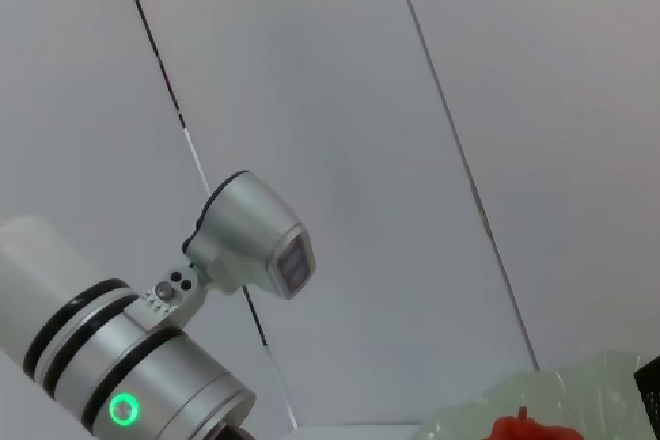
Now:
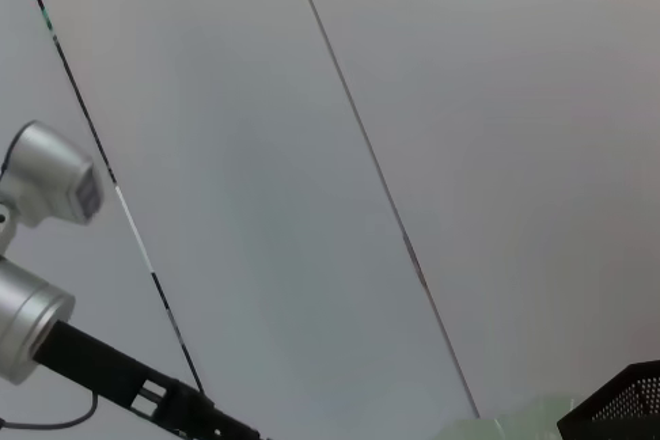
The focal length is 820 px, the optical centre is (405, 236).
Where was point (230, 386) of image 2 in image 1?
[288, 329]
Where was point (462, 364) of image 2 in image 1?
[524, 317]
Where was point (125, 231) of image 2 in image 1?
[190, 172]
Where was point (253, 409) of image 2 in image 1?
[310, 352]
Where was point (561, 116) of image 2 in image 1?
[644, 63]
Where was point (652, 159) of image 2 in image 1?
out of view
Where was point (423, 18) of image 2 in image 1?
out of view
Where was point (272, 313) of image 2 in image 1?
[332, 258]
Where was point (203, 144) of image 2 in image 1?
[269, 87]
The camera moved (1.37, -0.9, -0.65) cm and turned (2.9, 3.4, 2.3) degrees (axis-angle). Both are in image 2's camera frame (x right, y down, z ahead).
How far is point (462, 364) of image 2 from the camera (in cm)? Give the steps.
Match in image 1: (524, 317)
Lens distortion: small
Corrected for the turn = (524, 317) rotated by (-2.9, -3.4, -2.3) degrees = (479, 355)
Parallax in x = 479 - 462 = 17 px
Pixels from centre = 479 - 405 = 74 px
Depth = (focal length × move right - pixels from centre × move ahead) / parallax = (820 × 1.37 - 74 × (-0.65)) / 17 = (1123.4 - (-48.1)) / 17 = 1171.5 / 17 = 68.9 cm
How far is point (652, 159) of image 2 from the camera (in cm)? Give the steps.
Match in image 1: out of view, so can't triangulate
Estimated depth ≈ 53.7 cm
